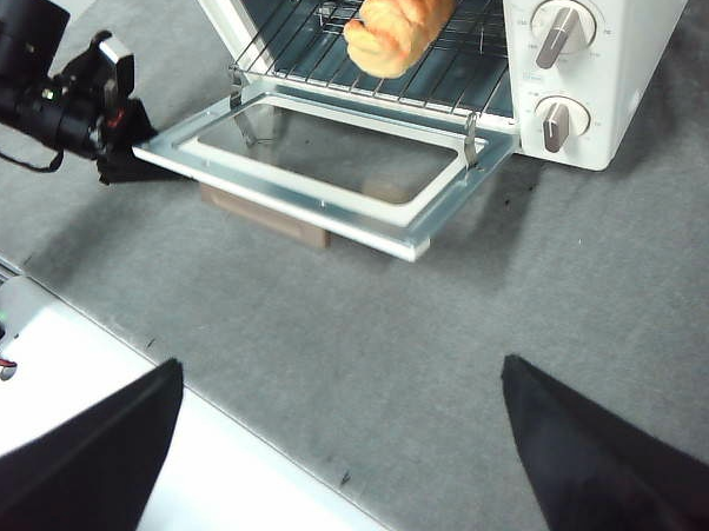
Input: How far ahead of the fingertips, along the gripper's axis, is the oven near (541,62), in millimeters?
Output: 228
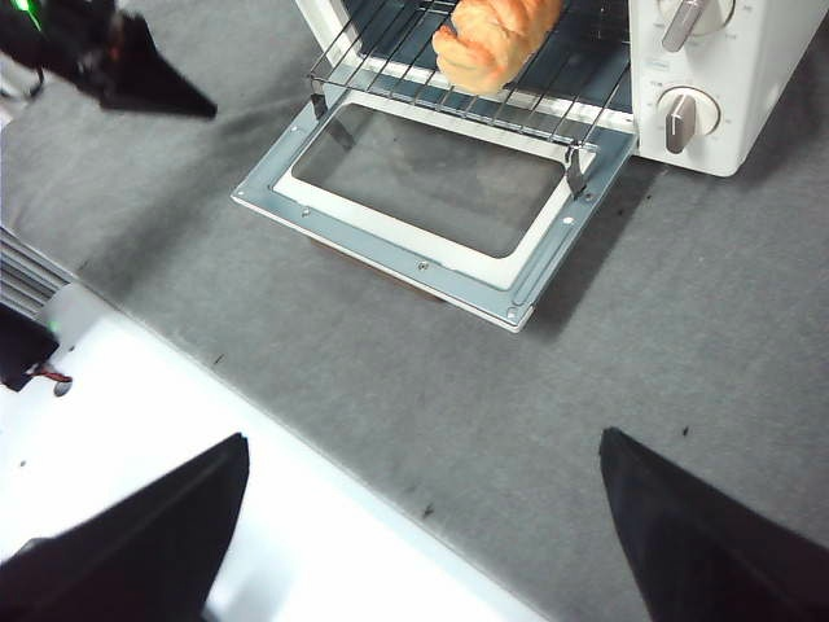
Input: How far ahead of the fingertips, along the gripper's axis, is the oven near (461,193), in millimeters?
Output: 381
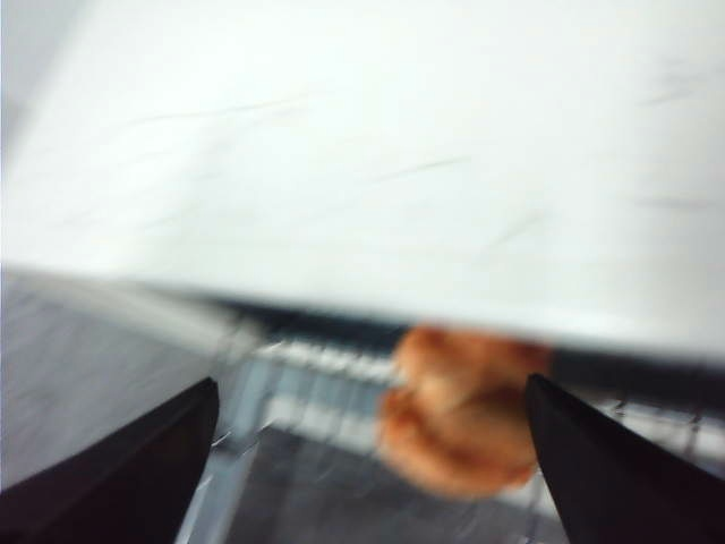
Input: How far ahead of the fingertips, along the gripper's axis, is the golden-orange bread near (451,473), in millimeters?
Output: 20
